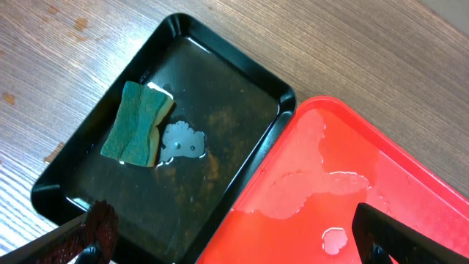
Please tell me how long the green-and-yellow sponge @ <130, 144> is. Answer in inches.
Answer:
3.6
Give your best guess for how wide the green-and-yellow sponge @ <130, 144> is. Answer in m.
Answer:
0.048
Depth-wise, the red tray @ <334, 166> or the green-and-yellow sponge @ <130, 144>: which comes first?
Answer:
green-and-yellow sponge
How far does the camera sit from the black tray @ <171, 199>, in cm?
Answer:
29.6
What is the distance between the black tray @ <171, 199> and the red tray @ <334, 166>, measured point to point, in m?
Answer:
0.221
